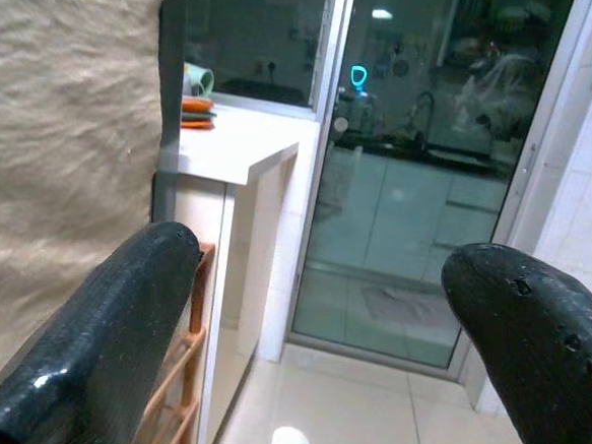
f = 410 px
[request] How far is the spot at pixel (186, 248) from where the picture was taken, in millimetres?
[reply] Roughly 93 mm.
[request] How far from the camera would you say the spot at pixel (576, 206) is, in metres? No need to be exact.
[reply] The camera is 1.06 m from the spot at pixel (576, 206).
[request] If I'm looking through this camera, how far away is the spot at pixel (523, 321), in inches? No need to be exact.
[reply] I'd say 3 in.
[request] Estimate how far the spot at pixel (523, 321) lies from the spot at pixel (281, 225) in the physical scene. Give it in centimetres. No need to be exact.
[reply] Somewhere around 112 cm.
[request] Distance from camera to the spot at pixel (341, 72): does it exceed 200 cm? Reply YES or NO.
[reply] NO
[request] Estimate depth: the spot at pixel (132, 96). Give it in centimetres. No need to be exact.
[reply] That's 38 cm.
